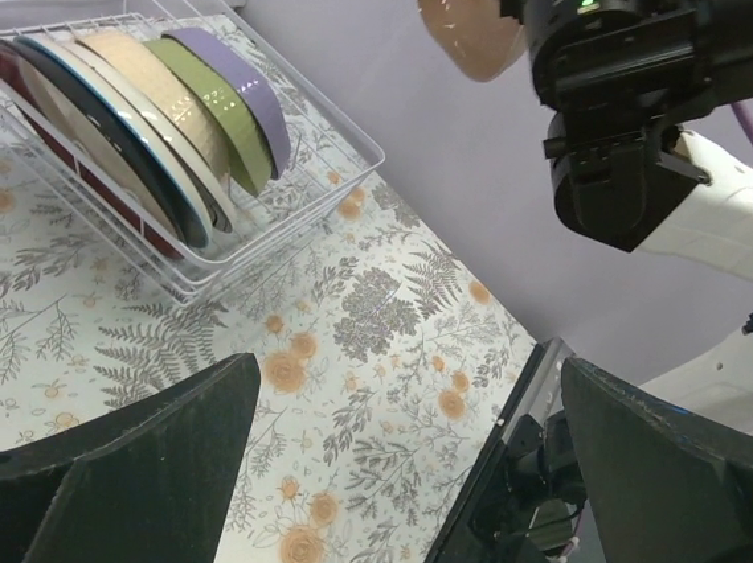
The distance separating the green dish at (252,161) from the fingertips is 37.4 cm.
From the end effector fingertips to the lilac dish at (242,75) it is 39.1 cm.
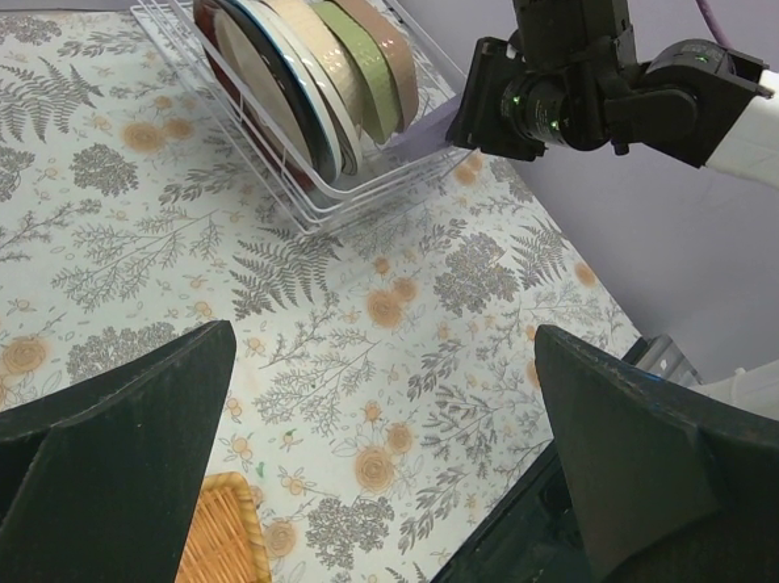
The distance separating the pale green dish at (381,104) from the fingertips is 40.3 cm.
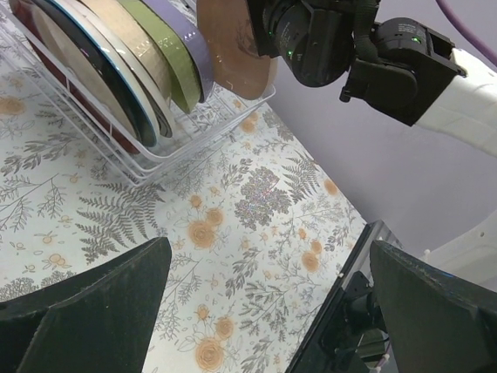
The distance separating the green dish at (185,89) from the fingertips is 35.5 cm.
